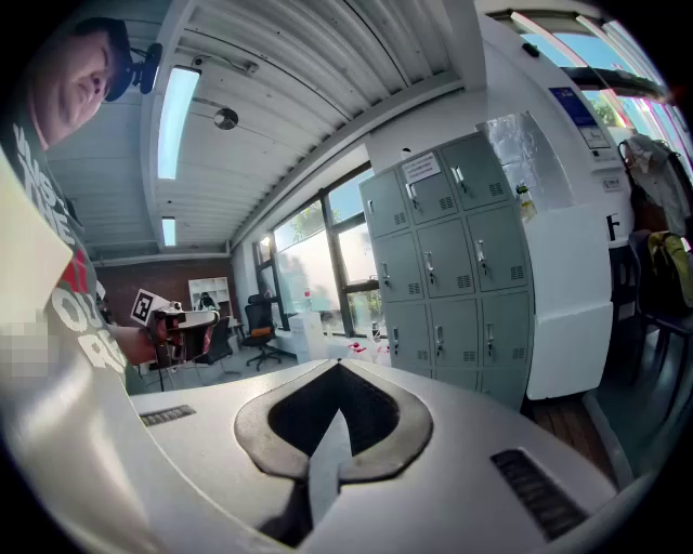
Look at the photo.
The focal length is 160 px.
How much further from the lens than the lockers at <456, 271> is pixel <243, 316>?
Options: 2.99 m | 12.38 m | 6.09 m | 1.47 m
2.99 m
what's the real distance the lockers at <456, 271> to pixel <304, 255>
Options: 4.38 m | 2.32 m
2.32 m
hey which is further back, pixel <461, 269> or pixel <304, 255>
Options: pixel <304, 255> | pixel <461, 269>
pixel <304, 255>
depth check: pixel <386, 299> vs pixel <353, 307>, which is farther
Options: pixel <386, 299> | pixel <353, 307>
pixel <353, 307>
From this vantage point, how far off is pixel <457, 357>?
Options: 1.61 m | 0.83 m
0.83 m
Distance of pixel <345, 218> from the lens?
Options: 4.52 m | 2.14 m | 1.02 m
2.14 m
